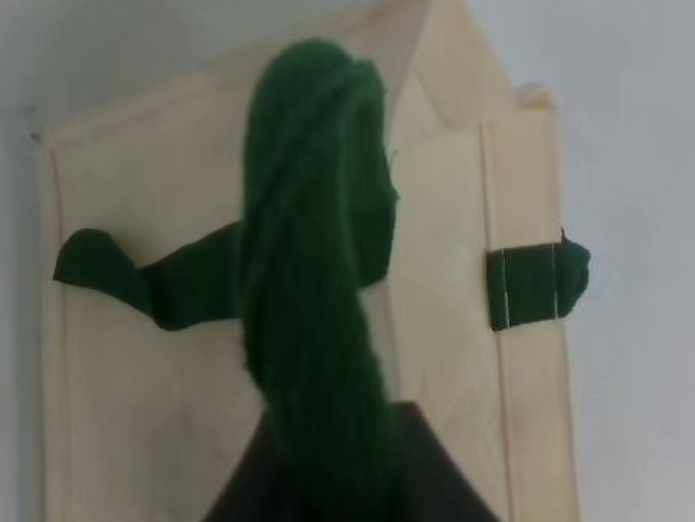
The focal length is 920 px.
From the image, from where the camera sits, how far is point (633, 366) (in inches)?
19.64

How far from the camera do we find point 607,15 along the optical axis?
0.54 meters

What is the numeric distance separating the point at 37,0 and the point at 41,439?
0.790 feet

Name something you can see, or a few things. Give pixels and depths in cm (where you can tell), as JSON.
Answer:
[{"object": "bag", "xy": [203, 379], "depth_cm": 46.5}, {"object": "strap", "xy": [315, 303]}]

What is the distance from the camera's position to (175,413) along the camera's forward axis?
46.5 cm

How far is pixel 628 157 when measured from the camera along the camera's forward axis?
521mm

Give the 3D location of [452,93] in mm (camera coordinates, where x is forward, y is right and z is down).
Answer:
(490, 55, -89)

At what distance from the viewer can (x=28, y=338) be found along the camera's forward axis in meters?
0.47

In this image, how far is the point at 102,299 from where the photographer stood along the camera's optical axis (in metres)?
0.48

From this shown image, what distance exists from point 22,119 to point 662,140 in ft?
1.16

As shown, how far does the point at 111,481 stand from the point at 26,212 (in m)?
0.15

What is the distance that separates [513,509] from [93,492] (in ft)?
0.68

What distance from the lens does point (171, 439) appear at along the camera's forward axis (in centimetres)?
46.3

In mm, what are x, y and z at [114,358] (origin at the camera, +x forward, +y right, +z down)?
(472, -119, 50)

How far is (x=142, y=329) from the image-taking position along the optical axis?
0.47m
